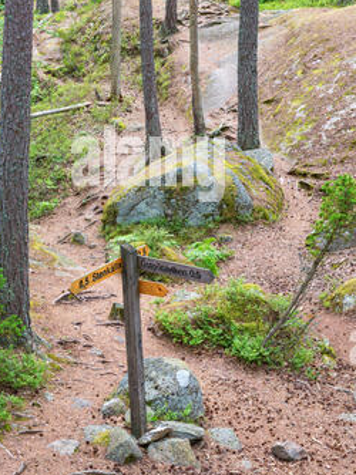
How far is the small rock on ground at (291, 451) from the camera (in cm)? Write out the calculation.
Endpoints: (271, 450), (306, 454)
Actual size: about 32.4 cm
Size in pixels = sqrt((306 - 271)^2 + (454 - 450)^2) = 35 px
Focal length: about 570 px
Depth = focal length * actual size / size in pixels = 570 * 32.4 / 35 = 527.7 cm
